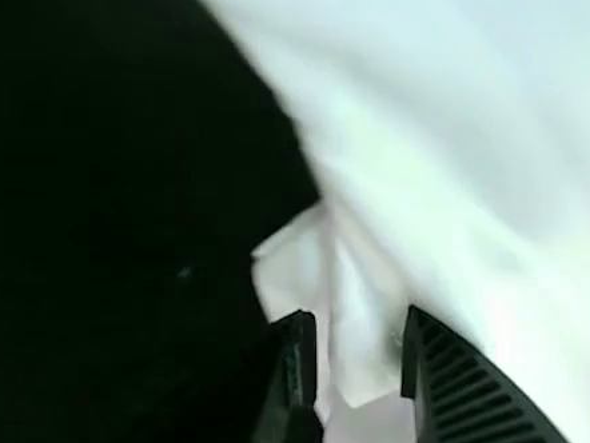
The spot at pixel (259, 115) has a depth from the camera of one hundred fifteen millimetres.
In camera coordinates, the spot at pixel (575, 10) has a depth of ninety-eight millimetres.
Of the spot at pixel (24, 356) and the spot at pixel (578, 79), nearest the camera position is the spot at pixel (578, 79).
The spot at pixel (537, 248) appears at a camera distance of one hundred twenty millimetres.
A string stretched from the spot at pixel (24, 356) to the spot at pixel (575, 10) would measure one hundred forty-five millimetres.
